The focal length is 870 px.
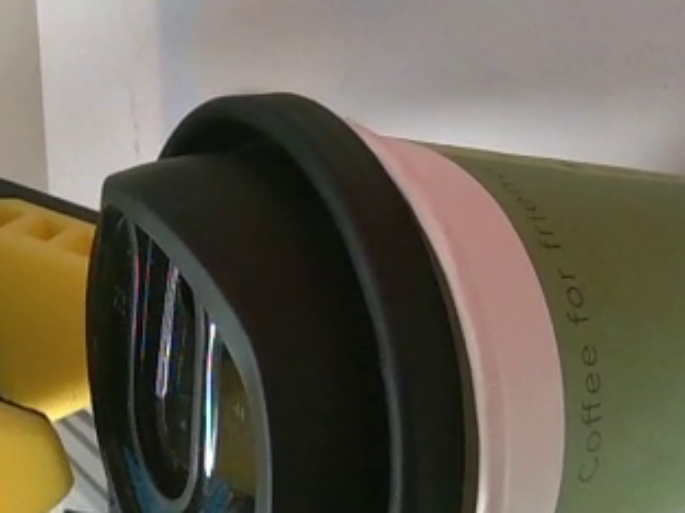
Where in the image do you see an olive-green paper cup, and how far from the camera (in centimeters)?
(629, 362), 11.5 centimeters

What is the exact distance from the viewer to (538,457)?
10.1cm

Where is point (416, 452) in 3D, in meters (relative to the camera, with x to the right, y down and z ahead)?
(0.008, 0.022, 0.093)

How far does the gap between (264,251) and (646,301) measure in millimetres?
56

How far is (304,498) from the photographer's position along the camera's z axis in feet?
0.308

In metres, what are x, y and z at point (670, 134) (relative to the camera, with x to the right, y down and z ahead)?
(0.075, -0.028, 0.201)

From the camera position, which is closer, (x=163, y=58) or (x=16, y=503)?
(x=16, y=503)

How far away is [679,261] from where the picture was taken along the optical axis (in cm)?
13.2

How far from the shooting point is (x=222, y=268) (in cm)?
9.8

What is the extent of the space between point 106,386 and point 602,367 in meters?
0.075

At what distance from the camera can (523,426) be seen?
0.323 ft

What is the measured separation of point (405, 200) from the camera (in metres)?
0.104

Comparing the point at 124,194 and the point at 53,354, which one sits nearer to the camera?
the point at 124,194

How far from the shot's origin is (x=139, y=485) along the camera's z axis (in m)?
0.132

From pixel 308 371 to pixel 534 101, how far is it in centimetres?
16.1

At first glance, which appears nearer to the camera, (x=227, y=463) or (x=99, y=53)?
(x=227, y=463)

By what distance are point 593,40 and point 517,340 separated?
140 mm

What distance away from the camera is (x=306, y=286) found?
0.100 m
